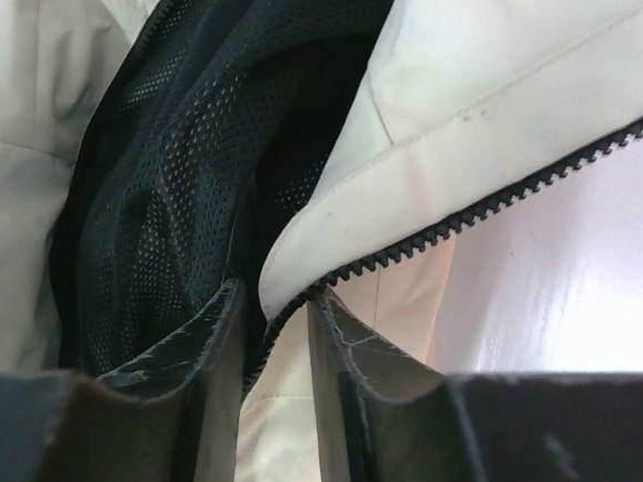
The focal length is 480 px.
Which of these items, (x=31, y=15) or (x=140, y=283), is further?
(x=31, y=15)

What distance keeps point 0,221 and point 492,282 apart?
0.212 metres

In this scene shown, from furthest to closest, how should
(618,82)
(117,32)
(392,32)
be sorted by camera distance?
1. (117,32)
2. (392,32)
3. (618,82)

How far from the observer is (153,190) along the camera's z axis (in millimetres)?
145

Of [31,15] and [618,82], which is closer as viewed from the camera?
[618,82]

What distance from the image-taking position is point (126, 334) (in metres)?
0.171

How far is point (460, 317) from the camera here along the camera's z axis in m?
0.214

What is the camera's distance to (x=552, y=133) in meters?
0.107

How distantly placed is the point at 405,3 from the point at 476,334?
0.463 ft

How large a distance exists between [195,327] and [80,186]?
16.0 centimetres

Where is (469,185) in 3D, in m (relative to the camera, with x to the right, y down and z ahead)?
(0.033, -0.013, 0.111)

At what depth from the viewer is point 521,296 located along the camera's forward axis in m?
0.206

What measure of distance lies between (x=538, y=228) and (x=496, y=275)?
0.025 meters

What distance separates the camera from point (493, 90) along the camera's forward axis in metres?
0.108

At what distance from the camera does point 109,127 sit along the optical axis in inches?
8.72

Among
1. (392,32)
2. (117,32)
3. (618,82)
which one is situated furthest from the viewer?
(117,32)

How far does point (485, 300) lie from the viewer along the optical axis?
0.210 meters

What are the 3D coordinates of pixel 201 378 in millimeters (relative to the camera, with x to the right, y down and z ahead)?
(-19, 21, 73)

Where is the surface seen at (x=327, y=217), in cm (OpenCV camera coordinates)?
(0.1, -0.6, 11.6)

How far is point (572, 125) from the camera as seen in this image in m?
0.106

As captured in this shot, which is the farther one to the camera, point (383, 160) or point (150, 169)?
point (150, 169)

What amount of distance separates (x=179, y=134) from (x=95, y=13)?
5.79 inches

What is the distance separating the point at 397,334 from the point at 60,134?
18.4 centimetres
